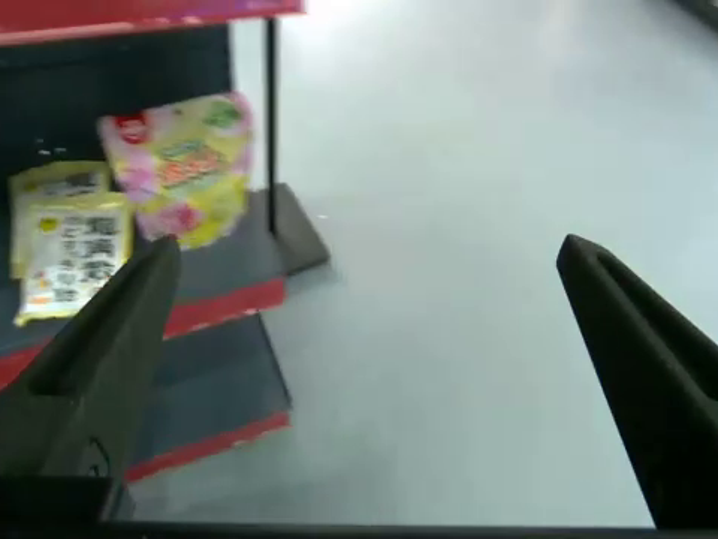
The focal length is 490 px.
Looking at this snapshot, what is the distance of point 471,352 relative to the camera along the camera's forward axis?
1.327 metres

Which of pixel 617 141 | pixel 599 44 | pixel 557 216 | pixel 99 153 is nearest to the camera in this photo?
pixel 99 153

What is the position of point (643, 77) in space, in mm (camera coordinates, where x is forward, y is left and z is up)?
(2283, -1274, 861)

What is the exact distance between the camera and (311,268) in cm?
136.8

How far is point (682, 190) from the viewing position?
191.9 cm

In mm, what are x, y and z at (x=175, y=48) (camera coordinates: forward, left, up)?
(684, 258, 312)

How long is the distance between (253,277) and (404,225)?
2.961 ft

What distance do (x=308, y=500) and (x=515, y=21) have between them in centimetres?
222.3

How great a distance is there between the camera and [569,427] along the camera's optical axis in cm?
126.7

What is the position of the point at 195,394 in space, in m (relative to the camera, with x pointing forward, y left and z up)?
(1.004, 0.338, -0.260)

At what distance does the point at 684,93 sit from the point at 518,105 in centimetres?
89.5

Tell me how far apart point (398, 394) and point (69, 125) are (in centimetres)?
89.9

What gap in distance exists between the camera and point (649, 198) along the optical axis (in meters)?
1.850

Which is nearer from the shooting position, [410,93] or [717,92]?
[410,93]

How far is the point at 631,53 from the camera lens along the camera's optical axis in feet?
7.780

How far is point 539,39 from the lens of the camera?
227.1 cm

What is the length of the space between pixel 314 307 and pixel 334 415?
0.283m

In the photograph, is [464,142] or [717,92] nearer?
[464,142]

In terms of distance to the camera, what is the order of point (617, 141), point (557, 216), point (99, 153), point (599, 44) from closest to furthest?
1. point (99, 153)
2. point (557, 216)
3. point (617, 141)
4. point (599, 44)

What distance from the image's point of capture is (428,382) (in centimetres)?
125.3

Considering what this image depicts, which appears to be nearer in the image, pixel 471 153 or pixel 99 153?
pixel 99 153

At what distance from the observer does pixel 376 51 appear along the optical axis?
1965 mm

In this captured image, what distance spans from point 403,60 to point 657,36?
1.436 metres
